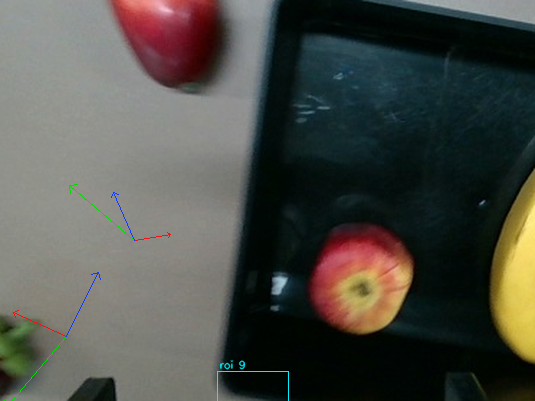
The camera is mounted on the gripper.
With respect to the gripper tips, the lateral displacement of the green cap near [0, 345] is 22.6cm left.
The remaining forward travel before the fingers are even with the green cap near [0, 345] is 23.9cm.
